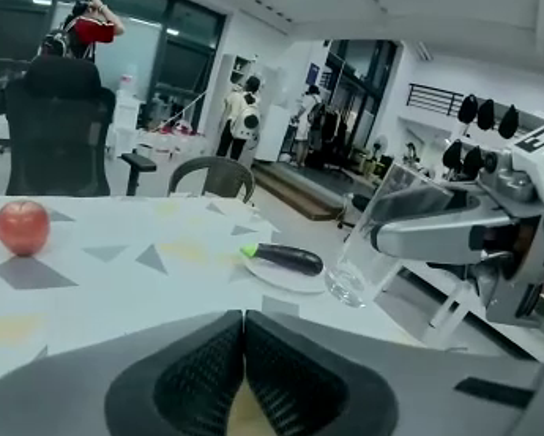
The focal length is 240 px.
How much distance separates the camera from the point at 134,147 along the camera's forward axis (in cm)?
291.0

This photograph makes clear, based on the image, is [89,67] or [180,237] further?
[89,67]

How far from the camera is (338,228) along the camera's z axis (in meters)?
3.01

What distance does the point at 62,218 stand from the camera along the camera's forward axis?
339 mm

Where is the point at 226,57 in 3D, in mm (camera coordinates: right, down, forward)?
(-654, -2455, 3127)

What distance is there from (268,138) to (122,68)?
8.399 ft

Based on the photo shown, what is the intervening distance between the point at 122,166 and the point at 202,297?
2.86 m

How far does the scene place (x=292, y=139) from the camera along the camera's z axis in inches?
169.69

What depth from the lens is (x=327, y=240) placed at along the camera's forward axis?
2.58 m

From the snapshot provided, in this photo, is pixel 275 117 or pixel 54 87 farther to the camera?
pixel 275 117

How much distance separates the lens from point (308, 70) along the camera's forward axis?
4.17 metres

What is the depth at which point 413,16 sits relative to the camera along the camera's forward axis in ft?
7.28

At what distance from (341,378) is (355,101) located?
5.72m

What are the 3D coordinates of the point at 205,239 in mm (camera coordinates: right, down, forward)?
(-131, 44, 464)

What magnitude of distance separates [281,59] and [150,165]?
13.131 ft

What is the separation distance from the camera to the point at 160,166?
2.87m

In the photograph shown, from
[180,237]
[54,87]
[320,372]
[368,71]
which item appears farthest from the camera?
[368,71]

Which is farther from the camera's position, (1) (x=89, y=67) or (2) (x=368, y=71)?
(2) (x=368, y=71)

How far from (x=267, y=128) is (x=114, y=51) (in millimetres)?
2650

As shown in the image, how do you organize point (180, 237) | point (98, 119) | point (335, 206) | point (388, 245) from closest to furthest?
point (388, 245) < point (180, 237) < point (98, 119) < point (335, 206)

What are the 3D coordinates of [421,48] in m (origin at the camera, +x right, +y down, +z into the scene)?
(3.415, -3.588, 4.117)

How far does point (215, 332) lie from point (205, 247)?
367 mm

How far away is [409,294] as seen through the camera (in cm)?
221.5
